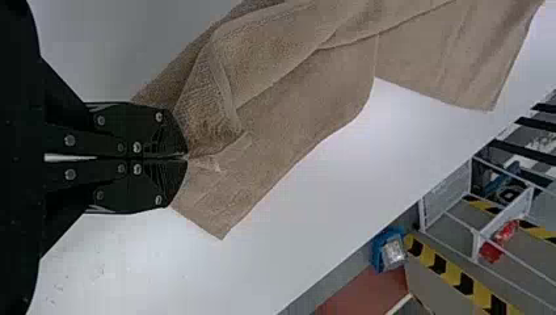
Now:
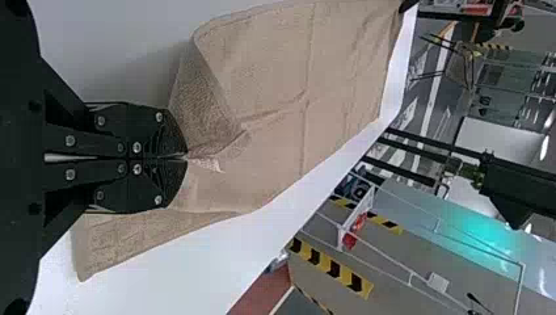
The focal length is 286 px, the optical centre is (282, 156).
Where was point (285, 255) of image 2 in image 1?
[400, 256]
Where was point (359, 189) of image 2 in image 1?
[509, 191]
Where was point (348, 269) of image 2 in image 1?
[486, 289]
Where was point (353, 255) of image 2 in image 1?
[495, 271]
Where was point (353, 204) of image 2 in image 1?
[498, 208]
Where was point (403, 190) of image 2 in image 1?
out of view
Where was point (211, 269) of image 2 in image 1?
[281, 233]
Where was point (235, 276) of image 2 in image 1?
[314, 249]
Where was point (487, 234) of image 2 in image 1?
out of view
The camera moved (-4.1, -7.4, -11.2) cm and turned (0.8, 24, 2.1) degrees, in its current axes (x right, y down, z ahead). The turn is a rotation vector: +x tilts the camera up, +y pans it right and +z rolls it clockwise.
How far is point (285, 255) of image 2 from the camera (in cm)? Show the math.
Match in image 1: (400, 256)
Lens distortion: small
Without the rotation = (400, 256) rotated by (-0.8, -24, -2.1) degrees = (278, 251)
Disparity in x = 278 - 285 = -7 px, too small to triangulate
Depth by eye ≈ 227.7 cm
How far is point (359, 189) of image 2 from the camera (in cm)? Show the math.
Match in image 1: (509, 191)
Lens distortion: small
Without the rotation = (509, 191) rotated by (-0.8, -24, -2.1) degrees = (357, 183)
Disparity in y = 183 - 189 = -6 px, too small to triangulate
Depth by eye ≈ 295.5 cm
